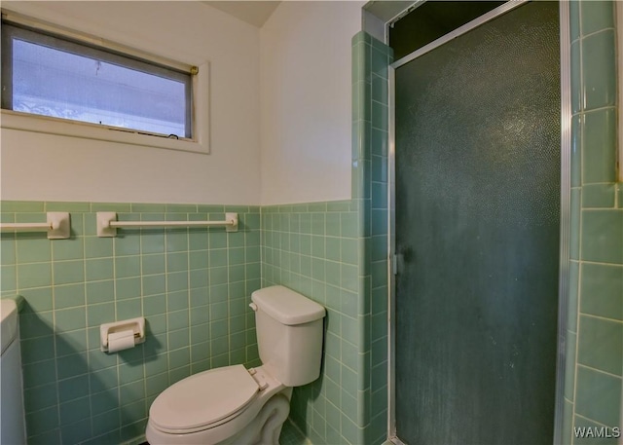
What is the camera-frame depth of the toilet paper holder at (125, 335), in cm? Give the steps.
Edge pixels: (100, 339), (145, 331)
Physical span across the view ≈ 23.3 cm
Span in the image = √((145 - 100)² + (339 - 331)²) = 46 px
Focal length ≈ 240 px
Depth = focal length × physical span / span in the image = 240 × 23.3 / 46 = 121.6 cm
